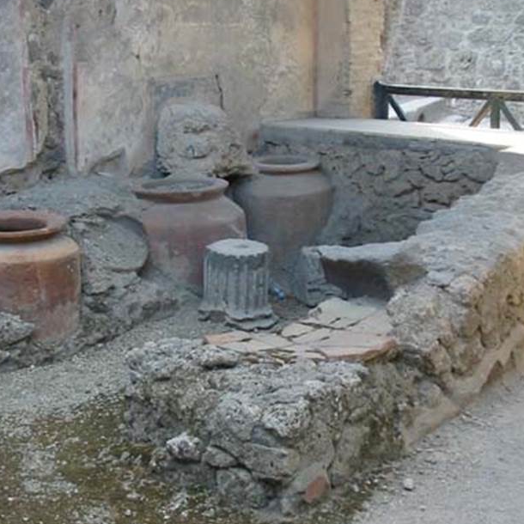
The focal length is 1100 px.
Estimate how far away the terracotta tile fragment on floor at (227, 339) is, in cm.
420.7
